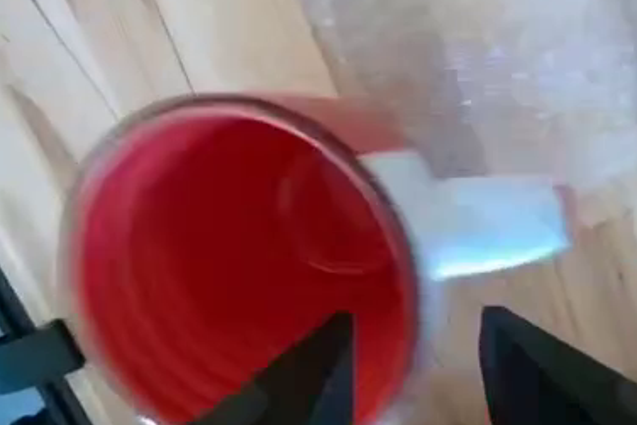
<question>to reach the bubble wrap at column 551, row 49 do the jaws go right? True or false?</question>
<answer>True</answer>
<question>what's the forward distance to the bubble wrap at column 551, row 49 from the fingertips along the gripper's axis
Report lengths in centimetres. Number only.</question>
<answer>10.9</answer>
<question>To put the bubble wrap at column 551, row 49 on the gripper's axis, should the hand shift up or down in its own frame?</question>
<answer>up</answer>
